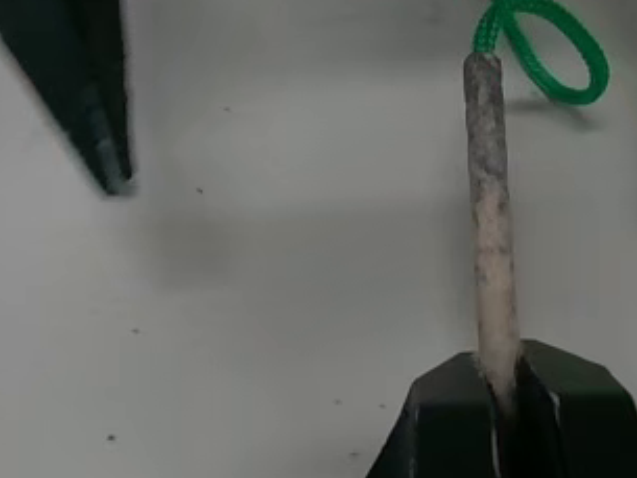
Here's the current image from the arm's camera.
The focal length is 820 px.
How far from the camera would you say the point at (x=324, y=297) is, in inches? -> Close to 4.7 inches.
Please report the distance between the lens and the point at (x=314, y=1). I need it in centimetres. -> Its depth is about 13.9 centimetres.
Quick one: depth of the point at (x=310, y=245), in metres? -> Close to 0.122 metres.
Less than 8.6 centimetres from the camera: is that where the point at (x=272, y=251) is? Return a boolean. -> False
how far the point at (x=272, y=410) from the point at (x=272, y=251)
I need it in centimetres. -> Straight line: 2.4 centimetres.
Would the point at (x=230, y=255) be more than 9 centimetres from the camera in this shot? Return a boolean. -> True
